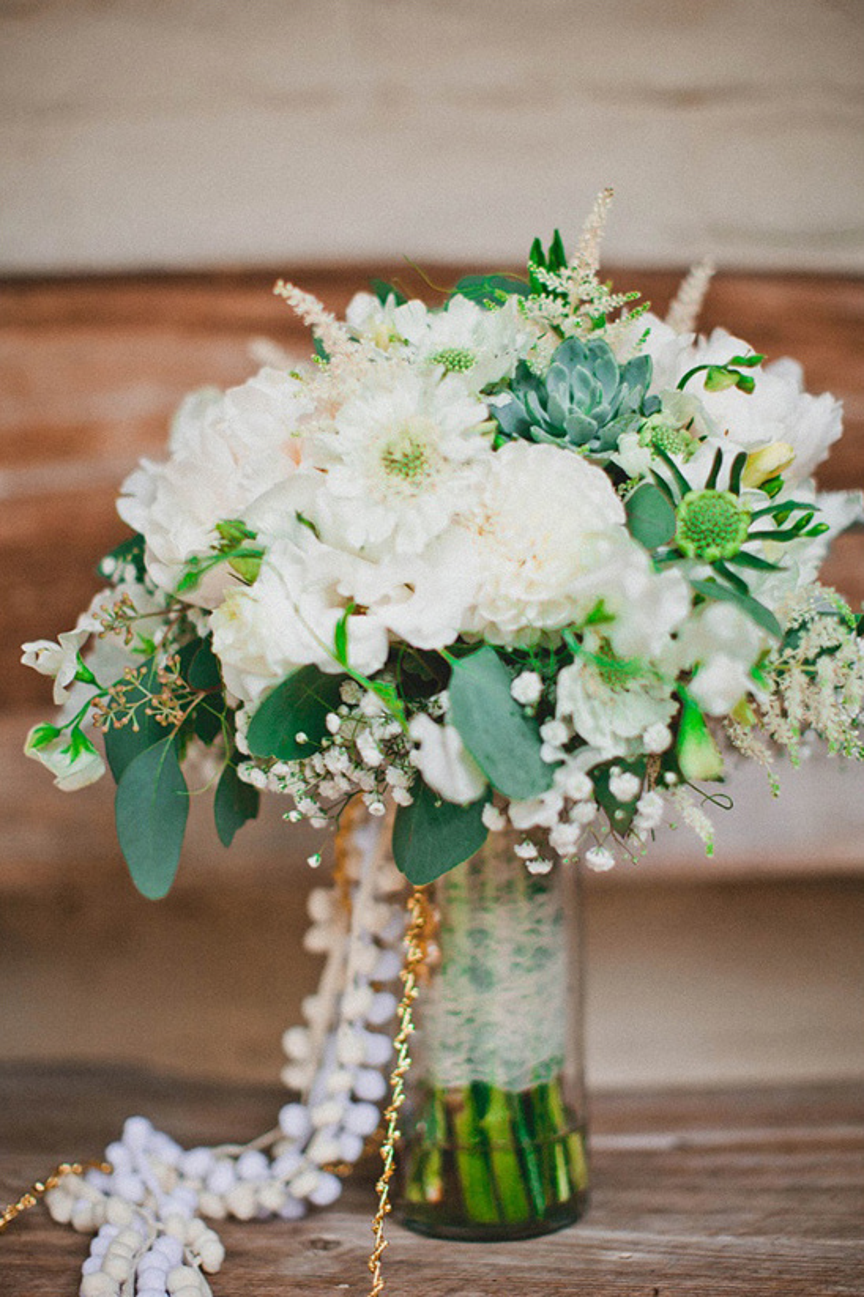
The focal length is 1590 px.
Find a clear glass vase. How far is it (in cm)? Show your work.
Pixel: (499, 1058)
Endpoints: (486, 1237), (511, 840)
Size in the image = √((511 − 486)² + (1237 − 840)²) = 398 px
Real size ≈ 17.7 cm
Distance from the camera = focal length × real size ÷ size in the image = 1590 × 17.7 ÷ 398 = 70.7 cm
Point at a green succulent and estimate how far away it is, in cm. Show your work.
Pixel: (579, 397)
Endpoints: (495, 416), (650, 380)
Size in the image = √((650 − 495)² + (416 − 380)²) = 159 px
Real size ≈ 6.3 cm
Distance from the camera = focal length × real size ÷ size in the image = 1590 × 6.3 ÷ 159 = 63.0 cm
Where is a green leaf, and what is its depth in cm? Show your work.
Pixel: (152, 817)
Endpoints: (150, 899), (155, 744)
Size in the image = √((155 − 150)² + (899 − 744)²) = 155 px
Real size ≈ 6.4 cm
Distance from the camera = focal length × real size ÷ size in the image = 1590 × 6.4 ÷ 155 = 65.7 cm
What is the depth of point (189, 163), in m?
0.953
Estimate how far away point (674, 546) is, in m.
0.613
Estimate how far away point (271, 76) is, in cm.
95.3
